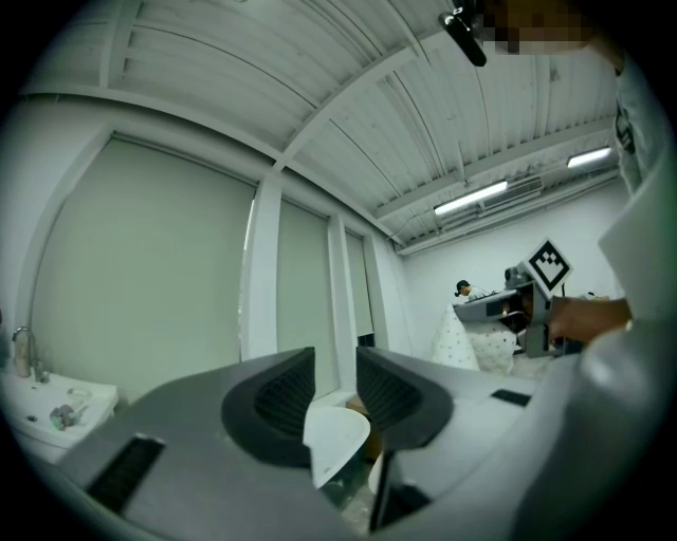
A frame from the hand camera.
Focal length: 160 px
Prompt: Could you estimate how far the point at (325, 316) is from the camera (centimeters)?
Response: 164.0 cm

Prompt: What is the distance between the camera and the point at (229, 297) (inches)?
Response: 39.5 in

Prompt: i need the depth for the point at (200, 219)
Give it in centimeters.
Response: 94.3 cm

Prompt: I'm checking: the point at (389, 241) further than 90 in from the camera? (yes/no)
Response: yes

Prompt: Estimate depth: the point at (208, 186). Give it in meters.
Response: 1.024 m

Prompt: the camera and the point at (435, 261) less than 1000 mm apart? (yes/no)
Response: no

